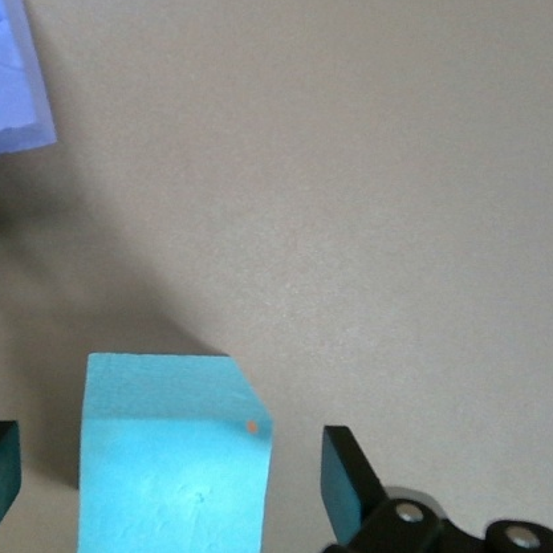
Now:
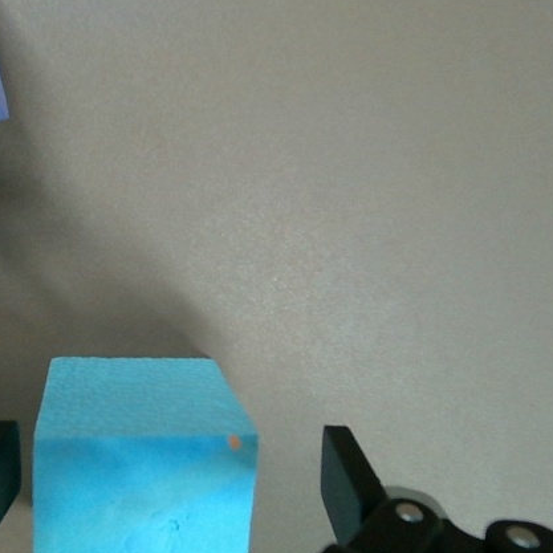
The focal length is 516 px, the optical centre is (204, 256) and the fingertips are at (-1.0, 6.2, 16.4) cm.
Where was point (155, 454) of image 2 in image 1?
[183, 436]
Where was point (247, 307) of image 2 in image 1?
[262, 310]
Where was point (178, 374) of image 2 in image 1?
[201, 369]
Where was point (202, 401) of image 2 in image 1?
[223, 392]
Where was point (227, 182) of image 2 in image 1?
[246, 199]
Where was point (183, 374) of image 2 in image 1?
[206, 370]
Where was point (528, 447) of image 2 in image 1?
[524, 445]
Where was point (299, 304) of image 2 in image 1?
[309, 308]
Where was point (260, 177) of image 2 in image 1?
[276, 194]
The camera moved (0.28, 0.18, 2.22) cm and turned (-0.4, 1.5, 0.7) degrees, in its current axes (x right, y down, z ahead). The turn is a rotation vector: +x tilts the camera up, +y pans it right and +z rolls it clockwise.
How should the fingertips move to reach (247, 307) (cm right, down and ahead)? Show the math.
Match in image 1: (262, 310)
Lens distortion: small
Corrected for the turn = (262, 310) rotated by (0.4, -1.5, -0.7) degrees = (249, 306)
Parallax in x = 249 - 247 = 2 px, too small to triangulate
Depth by eye ≈ 19.4 cm
Right of the camera = (x - centre x) × depth / focal length = (247 - 204) × 19.4 / 516 = 1.6 cm
Down from the camera = (y - centre y) × depth / focal length = (307 - 256) × 19.4 / 516 = 1.9 cm
From the fingertips = (right, down, depth) - fingertips = (1.6, 1.9, 19.4) - (-1.0, 6.2, 16.4) = (2.6, -4.3, 3.0) cm
Between the fingers? no
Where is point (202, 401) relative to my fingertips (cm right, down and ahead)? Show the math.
Match in image 1: (223, 392)
Lens distortion: small
Corrected for the turn = (223, 392) rotated by (0.4, -1.5, -0.7) degrees = (211, 388)
Parallax in y = 388 - 401 = -13 px
Pixels from centre = 388 - 256 = 132 px
Depth = (focal length × move down - pixels from centre × move ahead) / parallax = (516 × 0.18 - 132 × 2.22) / (-13) = (92.88 - 293.04) / (-13) = -200.16 / (-13) = 15.4 cm
Right of the camera = (x - centre x) × depth / focal length = (202 - 204) × 15.4 / 516 = -0.1 cm
Down from the camera = (y - centre y) × depth / focal length = (401 - 256) × 15.4 / 516 = 4.3 cm
From the fingertips = (right, down, depth) - fingertips = (-0.1, 4.3, 15.4) - (-1.0, 6.2, 16.4) = (0.9, -1.9, -1.0) cm
Between the fingers? no
